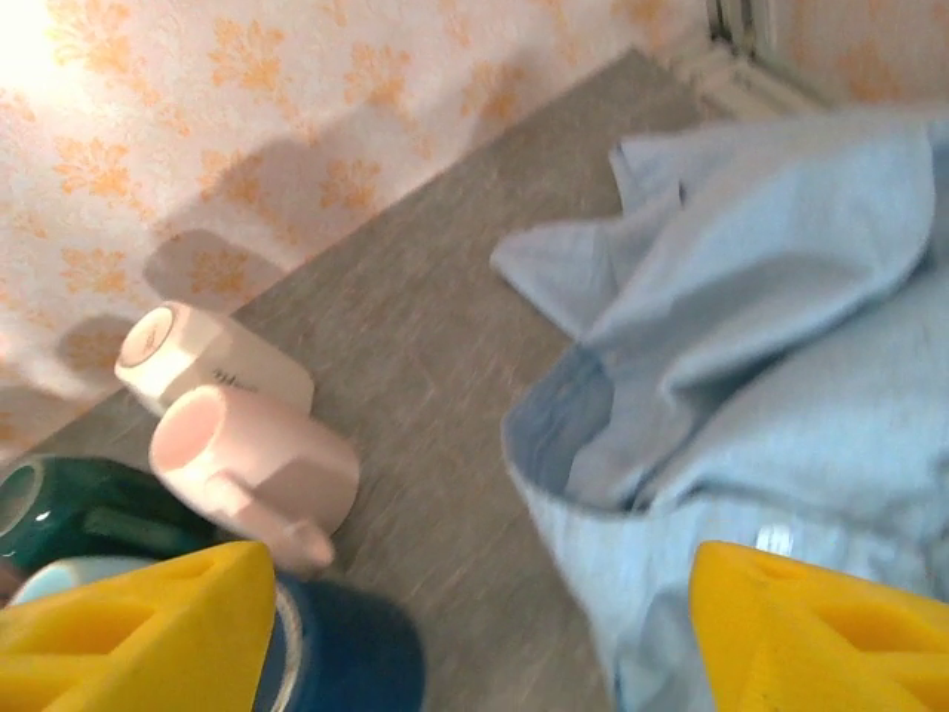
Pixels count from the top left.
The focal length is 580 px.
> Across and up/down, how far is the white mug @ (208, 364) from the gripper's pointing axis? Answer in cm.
To line the gripper up with the white mug @ (208, 364) in its own frame, it should move 16.9 cm left and 9.1 cm down.
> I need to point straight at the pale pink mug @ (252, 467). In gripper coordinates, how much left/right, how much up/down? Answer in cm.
Go 12.1 cm left and 11.7 cm down.
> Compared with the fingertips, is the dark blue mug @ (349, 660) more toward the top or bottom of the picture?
The dark blue mug @ (349, 660) is closer to the bottom edge than the fingertips.
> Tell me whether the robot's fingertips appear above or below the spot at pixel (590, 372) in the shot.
The robot's fingertips appear below the spot at pixel (590, 372) in the shot.
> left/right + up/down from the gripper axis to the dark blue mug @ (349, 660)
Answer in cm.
The gripper should go 5.7 cm left and 15.8 cm down.
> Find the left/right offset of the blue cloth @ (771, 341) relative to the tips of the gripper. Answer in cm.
Looks like 9.8 cm right.
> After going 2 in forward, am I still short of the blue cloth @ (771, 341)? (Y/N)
Y.
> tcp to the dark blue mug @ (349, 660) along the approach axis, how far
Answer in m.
Roughly 0.097 m.
